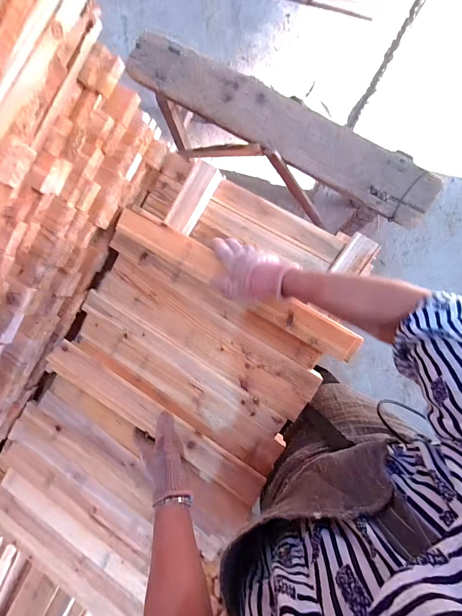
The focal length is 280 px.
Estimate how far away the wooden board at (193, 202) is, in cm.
59.0
